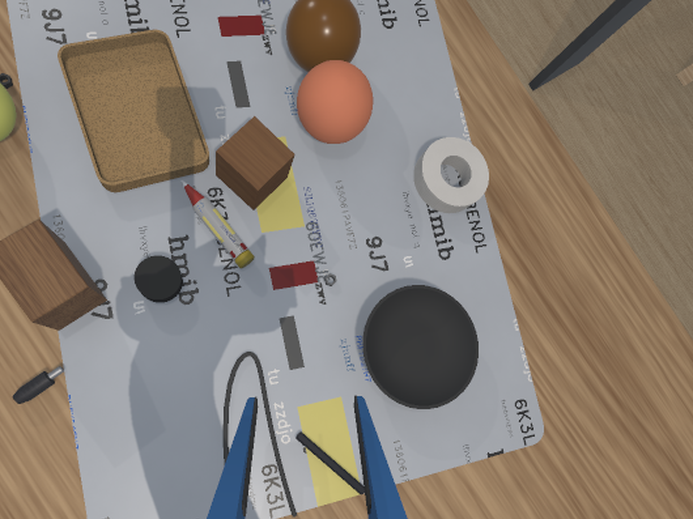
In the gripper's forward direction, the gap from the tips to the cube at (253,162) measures 27.3 centimeters.
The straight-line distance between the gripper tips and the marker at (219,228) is 27.5 centimeters.
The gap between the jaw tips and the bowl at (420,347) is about 29.7 centimeters.
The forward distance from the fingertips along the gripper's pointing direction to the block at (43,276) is 17.7 centimeters.
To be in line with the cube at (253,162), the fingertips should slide 4.1 centimeters to the left.
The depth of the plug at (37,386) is 34.2 centimeters.
